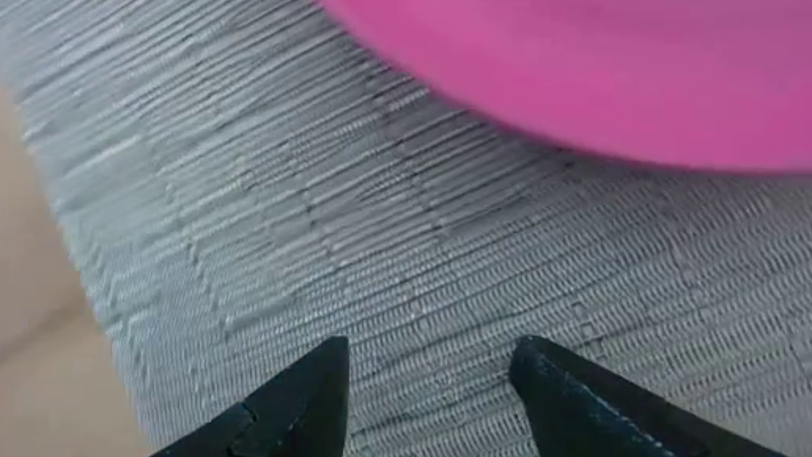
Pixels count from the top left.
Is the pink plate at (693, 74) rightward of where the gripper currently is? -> yes
